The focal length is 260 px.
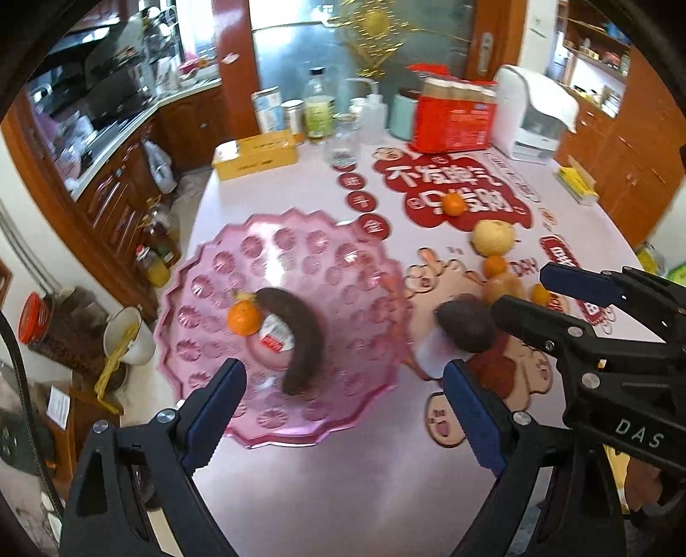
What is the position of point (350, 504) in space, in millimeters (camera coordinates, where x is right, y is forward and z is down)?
(9, 201, 216)

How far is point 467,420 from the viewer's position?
84 millimetres

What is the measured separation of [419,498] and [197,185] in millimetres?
2151

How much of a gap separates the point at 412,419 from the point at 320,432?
4.58 inches

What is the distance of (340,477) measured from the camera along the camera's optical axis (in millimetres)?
219

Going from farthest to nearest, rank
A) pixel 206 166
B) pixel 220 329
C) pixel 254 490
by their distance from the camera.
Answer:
pixel 206 166, pixel 220 329, pixel 254 490

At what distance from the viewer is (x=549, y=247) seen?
39.8 cm

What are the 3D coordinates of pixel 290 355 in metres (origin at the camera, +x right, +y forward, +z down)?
(-0.058, 0.288, 0.073)

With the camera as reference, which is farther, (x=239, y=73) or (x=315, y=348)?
(x=239, y=73)

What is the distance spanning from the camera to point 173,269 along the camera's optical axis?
1266 mm

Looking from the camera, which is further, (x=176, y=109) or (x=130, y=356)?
(x=176, y=109)

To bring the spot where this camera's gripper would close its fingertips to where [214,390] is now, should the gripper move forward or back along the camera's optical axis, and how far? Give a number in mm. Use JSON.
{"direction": "back", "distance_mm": 46}

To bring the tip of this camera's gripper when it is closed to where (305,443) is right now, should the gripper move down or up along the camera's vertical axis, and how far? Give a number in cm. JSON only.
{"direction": "down", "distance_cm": 8.3}

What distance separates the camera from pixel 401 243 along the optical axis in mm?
387

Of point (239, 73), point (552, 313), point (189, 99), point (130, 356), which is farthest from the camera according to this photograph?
point (189, 99)

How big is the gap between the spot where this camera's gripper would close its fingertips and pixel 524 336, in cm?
9.0

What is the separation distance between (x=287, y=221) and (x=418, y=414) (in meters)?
0.278

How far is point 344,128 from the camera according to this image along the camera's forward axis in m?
0.542

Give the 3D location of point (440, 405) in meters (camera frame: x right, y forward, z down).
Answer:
(0.110, 0.258, 0.127)

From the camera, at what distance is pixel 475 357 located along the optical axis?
0.942 feet

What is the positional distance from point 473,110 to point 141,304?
4.811 ft

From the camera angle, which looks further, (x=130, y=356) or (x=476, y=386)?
(x=130, y=356)

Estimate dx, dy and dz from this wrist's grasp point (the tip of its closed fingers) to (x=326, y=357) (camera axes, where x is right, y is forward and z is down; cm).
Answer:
(-1.7, 15.3, 3.8)

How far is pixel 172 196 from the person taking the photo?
4.938ft

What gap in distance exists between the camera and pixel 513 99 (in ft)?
1.479

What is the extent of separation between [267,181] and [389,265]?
347 millimetres

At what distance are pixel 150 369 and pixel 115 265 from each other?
50.1 centimetres
